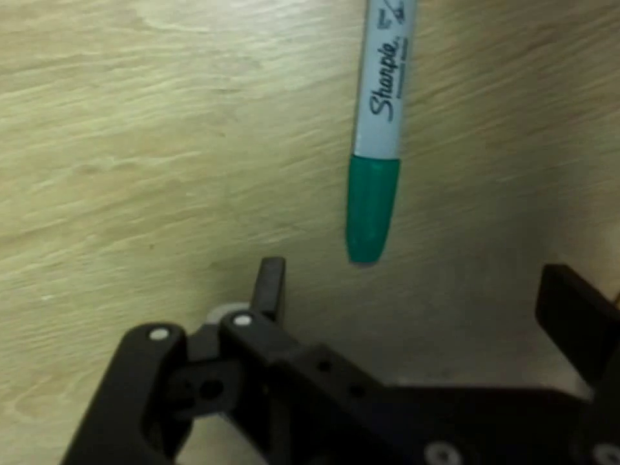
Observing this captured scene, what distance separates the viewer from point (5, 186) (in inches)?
8.37

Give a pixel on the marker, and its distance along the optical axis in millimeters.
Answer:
(380, 129), 204 millimeters

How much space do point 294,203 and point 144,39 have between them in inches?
3.76

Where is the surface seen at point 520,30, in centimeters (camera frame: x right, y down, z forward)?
(9.4, -9.0, 21.0)

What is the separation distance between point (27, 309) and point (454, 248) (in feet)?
0.712

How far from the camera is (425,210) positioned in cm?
23.7

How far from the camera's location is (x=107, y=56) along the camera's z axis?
19.8cm

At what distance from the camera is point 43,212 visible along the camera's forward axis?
21.8 cm

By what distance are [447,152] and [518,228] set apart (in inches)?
2.32

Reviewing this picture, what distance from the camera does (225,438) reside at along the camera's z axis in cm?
27.7

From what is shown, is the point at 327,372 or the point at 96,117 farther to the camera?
the point at 96,117

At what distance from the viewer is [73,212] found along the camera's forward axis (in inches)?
8.64

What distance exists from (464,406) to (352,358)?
0.582ft

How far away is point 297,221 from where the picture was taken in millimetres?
232

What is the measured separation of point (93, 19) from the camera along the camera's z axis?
0.193 m

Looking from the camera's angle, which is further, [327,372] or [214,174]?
[214,174]

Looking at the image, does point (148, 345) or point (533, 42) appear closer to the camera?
point (148, 345)

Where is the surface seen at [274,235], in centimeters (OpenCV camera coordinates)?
(-1.8, 0.1, 23.3)
